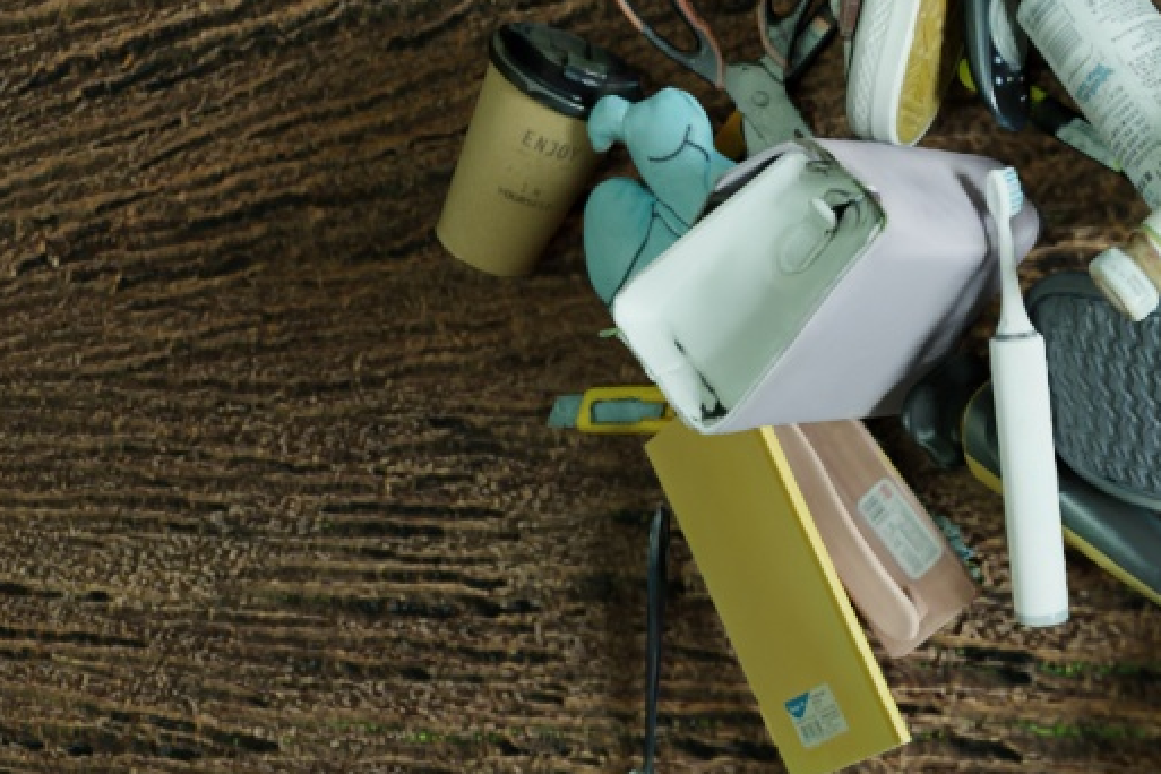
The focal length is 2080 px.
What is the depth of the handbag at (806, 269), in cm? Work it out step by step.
Edges: (621, 287), (996, 285)
Real size parallel to the image plane ≈ 18.2 cm
Size in pixels = √((996 - 621)² + (287 - 285)²) = 375 px
Depth = focal length × real size / size in pixels = 2080 × 18.2 / 375 = 100.9 cm
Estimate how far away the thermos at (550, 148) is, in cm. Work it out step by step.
Edges: (579, 36), (465, 264)
Real size parallel to the image plane ≈ 14.4 cm
Size in pixels = √((579 - 465)² + (264 - 36)²) = 255 px
Depth = focal length × real size / size in pixels = 2080 × 14.4 / 255 = 117.5 cm
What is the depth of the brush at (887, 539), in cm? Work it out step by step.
Edges: (785, 425), (914, 649)
Real size parallel to the image plane ≈ 13.4 cm
Size in pixels = √((914 - 785)² + (649 - 425)²) = 258 px
Depth = focal length × real size / size in pixels = 2080 × 13.4 / 258 = 108.0 cm
